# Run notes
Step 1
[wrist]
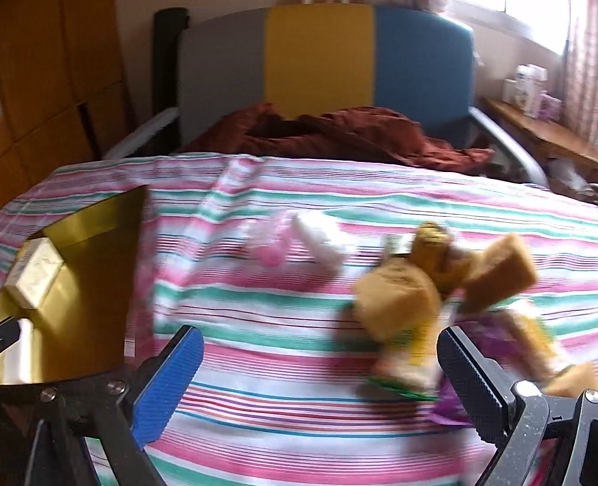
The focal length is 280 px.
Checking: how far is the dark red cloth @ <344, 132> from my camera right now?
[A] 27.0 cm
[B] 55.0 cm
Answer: B
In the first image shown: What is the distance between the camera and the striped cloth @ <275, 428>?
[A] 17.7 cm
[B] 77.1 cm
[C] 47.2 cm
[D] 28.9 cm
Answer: A
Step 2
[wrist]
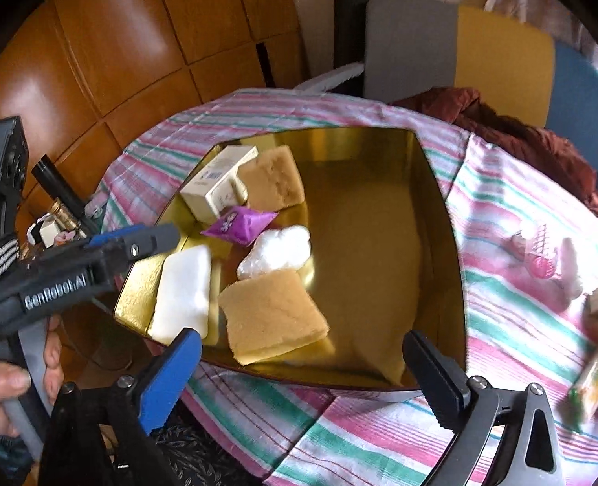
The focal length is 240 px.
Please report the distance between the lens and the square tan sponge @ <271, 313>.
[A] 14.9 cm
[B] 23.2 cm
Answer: A
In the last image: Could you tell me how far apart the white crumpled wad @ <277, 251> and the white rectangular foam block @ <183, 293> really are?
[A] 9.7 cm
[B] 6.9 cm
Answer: A
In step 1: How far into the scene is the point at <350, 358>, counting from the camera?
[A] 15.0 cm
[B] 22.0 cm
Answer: B
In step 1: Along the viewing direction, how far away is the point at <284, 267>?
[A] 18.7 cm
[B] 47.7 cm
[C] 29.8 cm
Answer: C
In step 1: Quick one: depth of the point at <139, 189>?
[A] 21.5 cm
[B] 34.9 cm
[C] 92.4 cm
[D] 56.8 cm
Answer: B
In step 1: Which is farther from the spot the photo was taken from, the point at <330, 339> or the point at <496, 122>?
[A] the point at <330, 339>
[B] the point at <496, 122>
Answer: B
